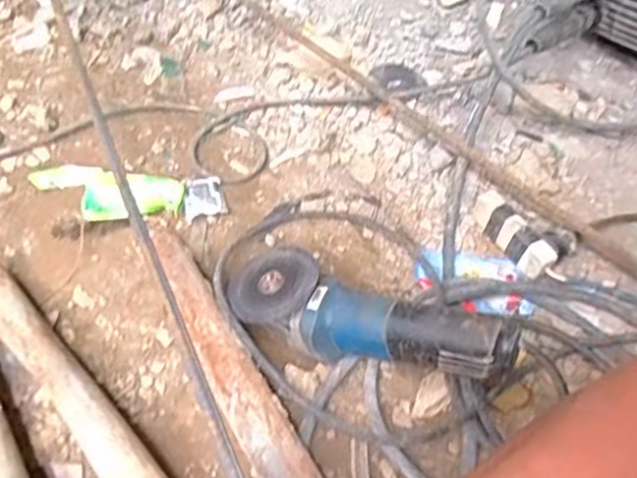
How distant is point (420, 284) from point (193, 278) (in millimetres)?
257

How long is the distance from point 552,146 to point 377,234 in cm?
28.2

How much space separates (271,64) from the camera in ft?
3.087

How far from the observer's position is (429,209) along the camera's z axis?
2.537ft

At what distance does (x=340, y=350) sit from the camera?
24.28 inches

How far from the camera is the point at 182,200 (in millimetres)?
755

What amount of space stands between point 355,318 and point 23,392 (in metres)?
0.345

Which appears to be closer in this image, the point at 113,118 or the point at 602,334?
the point at 602,334

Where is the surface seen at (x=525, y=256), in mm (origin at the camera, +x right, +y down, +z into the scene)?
(233, 19, 707)

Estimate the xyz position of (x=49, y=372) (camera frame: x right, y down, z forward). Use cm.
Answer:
(-25.0, 12.4, 55.8)

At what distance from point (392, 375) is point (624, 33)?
58.6 cm

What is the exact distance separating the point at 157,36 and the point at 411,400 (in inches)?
27.39

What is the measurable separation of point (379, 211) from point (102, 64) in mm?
498

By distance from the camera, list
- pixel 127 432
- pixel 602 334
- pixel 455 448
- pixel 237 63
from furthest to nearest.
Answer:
pixel 237 63, pixel 602 334, pixel 455 448, pixel 127 432

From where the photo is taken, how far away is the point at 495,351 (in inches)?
20.46

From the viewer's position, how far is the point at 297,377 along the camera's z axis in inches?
24.24

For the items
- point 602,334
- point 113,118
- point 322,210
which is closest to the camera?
point 602,334

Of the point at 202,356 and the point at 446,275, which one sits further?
the point at 446,275

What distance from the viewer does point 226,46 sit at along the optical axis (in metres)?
0.970

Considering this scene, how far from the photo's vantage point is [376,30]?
3.242ft

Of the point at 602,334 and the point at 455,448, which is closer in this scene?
the point at 455,448

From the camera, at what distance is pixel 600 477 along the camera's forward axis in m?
0.347

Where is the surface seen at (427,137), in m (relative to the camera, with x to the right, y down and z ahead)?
(0.144, -0.136, 0.829)
